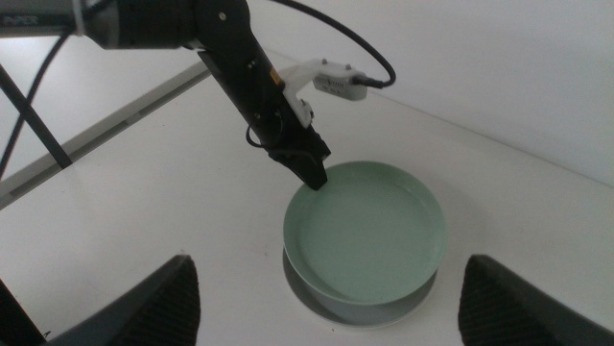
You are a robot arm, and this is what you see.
(1) Depth reading at the grey bowl located at (321, 298) in millimeters?
Solution: 499
(2) The spot at (31, 227) and the spot at (600, 124): which of them is farther from the lens?
Solution: spot at (31, 227)
(3) How far away does the green bowl located at (369, 231) sit from the point where this was shot in millimeters?
Solution: 510
(4) How far does the spot at (488, 183) lie from the point of view of this shot in millimeters?
Solution: 607
